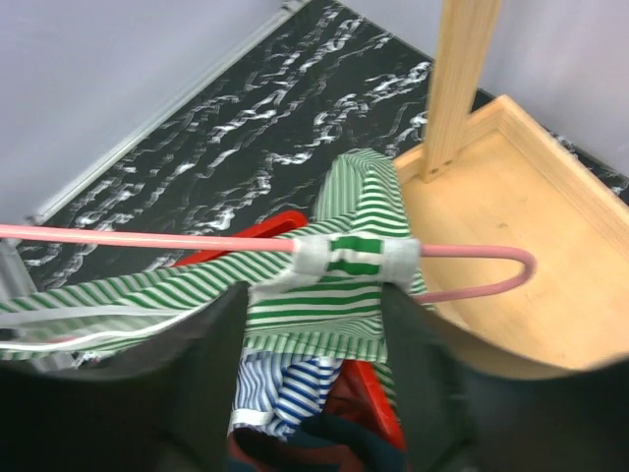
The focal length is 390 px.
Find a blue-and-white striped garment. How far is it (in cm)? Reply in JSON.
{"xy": [282, 388], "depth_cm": 35.3}
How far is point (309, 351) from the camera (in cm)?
36.3
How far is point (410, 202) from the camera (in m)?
0.519
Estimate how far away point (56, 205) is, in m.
0.656
